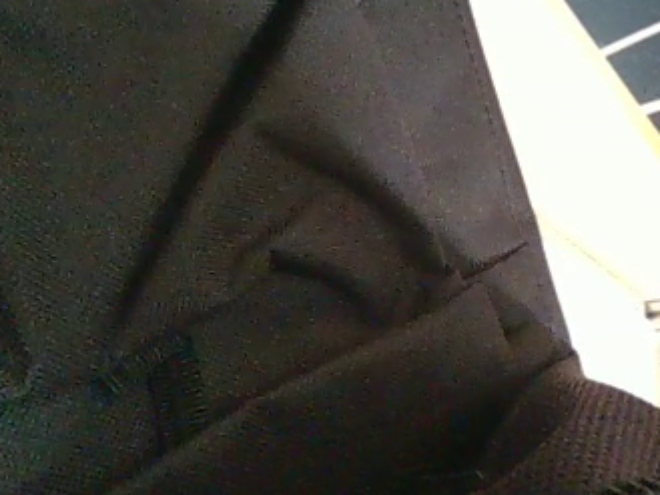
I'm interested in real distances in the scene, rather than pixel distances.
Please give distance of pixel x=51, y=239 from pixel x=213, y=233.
0.037 m
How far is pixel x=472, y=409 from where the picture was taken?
0.221 m
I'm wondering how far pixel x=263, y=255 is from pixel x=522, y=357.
0.091 m
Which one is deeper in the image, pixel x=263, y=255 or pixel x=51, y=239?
Pixel x=263, y=255
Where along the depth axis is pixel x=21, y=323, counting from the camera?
0.154 m
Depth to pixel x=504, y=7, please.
0.396 m
